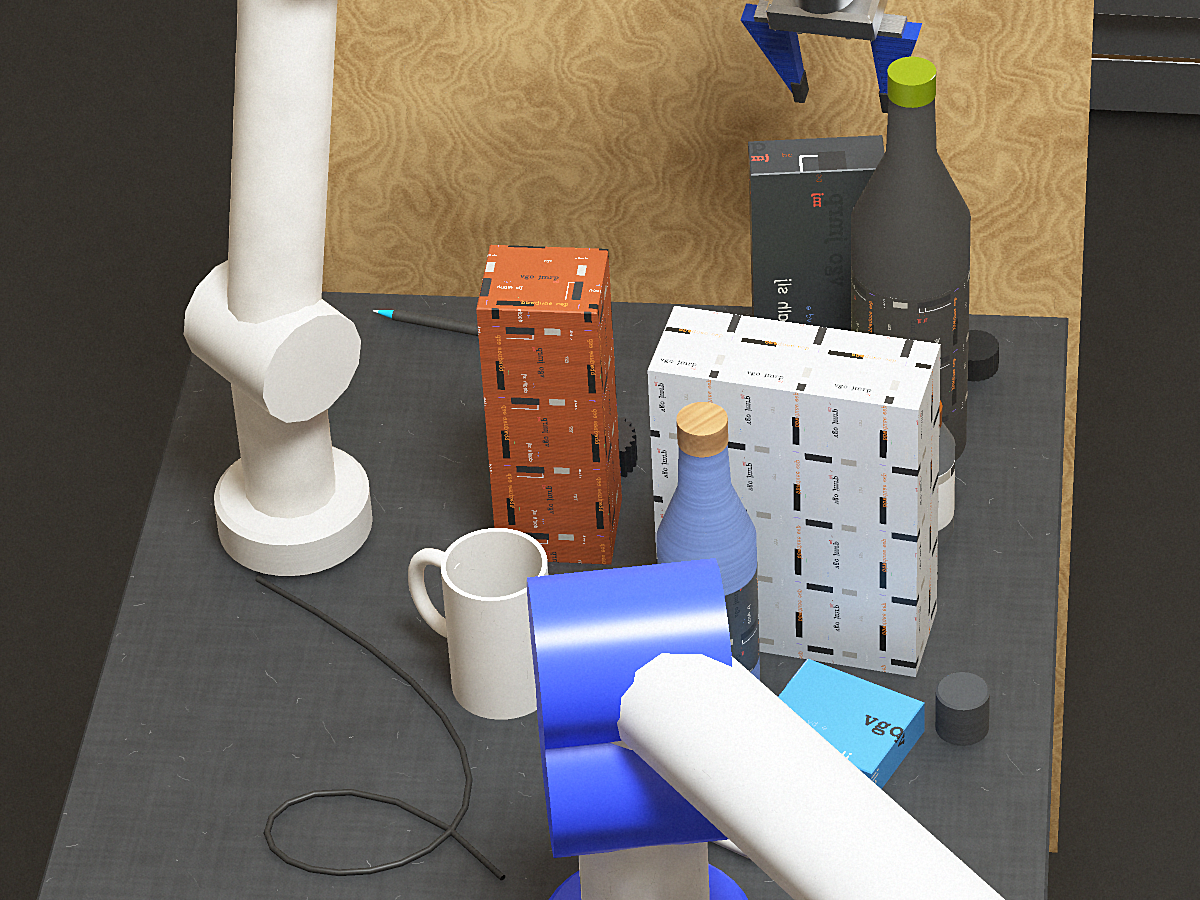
- Is the mug located at (485,617) less than 1.9m away from where the picture was taken? Write 1 for yes and 0 for no.
- 0
- Straight-line distance, the mug located at (485,617) to the box located at (551,398)? In metres, please.
- They're about 0.16m apart.
- How far is the pen located at (430,321) located from the spot at (307,16)? In metres, please.
- 0.45m
- How far does the box located at (551,398) lie from the point of view of this shot? In metres, please.
- The depth is 2.56m.
- Let me check the distance from the spot at (803,618) to the spot at (661,367). In metres, please.
- The distance is about 0.20m.
